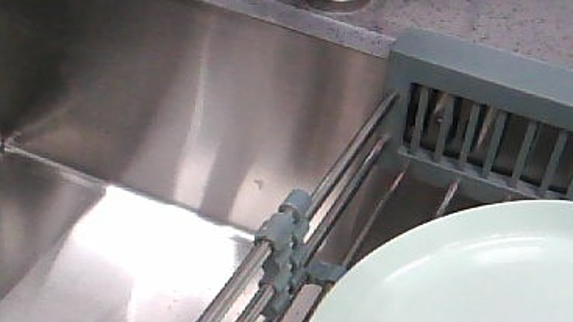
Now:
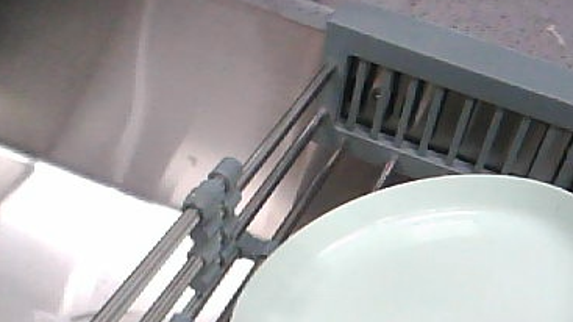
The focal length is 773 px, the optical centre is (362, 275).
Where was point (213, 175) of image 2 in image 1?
[283, 208]
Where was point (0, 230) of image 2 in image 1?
[74, 251]
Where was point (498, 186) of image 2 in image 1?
[563, 212]
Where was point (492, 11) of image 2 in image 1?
[554, 32]
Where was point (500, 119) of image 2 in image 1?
[564, 142]
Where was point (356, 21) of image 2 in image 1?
[419, 48]
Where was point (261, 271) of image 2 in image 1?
[329, 296]
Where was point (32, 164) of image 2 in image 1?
[104, 188]
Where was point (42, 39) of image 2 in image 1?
[116, 71]
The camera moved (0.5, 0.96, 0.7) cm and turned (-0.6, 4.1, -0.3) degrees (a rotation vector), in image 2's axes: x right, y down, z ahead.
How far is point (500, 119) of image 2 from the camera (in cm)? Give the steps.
Same point in image 1: (564, 142)
Lens distortion: small
Corrected for the turn = (564, 142) rotated by (0.6, -4.1, 0.3) degrees = (507, 137)
Shift in y = 137 - 119 = 18 px
Pixels from centre = 137 - 275 = -138 px
Depth = (focal length * move down - pixels from centre * move ahead) / shift = (773 * 0.96 - (-138) * 0.7) / 18 = (742.08 - (-96.6)) / 18 = 838.68 / 18 = 46.6 cm
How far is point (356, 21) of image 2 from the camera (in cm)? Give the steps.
Same point in image 1: (419, 48)
Lens distortion: small
Corrected for the turn = (419, 48) rotated by (0.6, -4.1, 0.3) degrees = (365, 40)
Shift in y = 40 - 21 = 19 px
Pixels from centre = 40 - 275 = -235 px
Depth = (focal length * move down - pixels from centre * move ahead) / shift = (773 * 0.96 - (-235) * 0.7) / 19 = (742.08 - (-164.5)) / 19 = 906.58 / 19 = 47.7 cm
